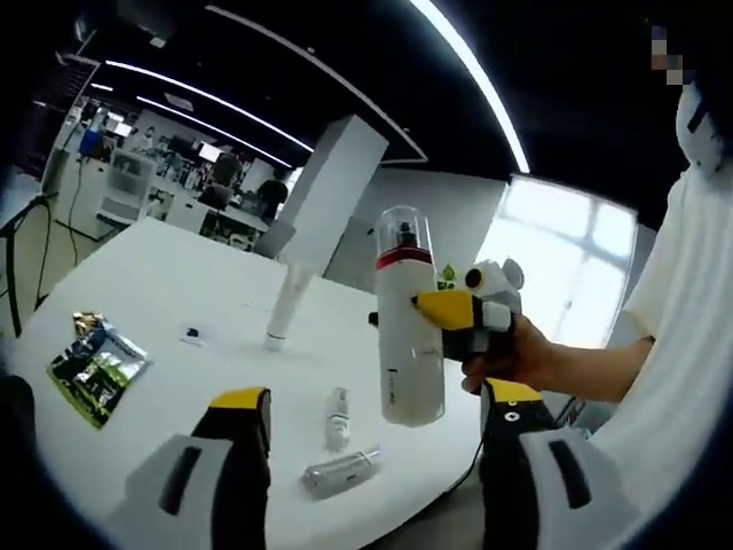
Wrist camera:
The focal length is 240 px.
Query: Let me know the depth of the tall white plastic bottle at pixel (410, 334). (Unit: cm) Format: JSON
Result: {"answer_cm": 15.2}
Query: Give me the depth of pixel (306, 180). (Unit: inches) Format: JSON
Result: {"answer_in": 114.6}
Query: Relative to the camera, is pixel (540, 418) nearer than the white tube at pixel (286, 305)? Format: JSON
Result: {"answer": true}
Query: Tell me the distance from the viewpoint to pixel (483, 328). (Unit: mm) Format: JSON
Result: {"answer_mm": 170}
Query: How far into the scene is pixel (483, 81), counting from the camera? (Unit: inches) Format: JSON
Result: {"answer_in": 48.5}
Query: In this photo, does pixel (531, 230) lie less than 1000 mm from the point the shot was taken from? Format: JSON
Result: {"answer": false}
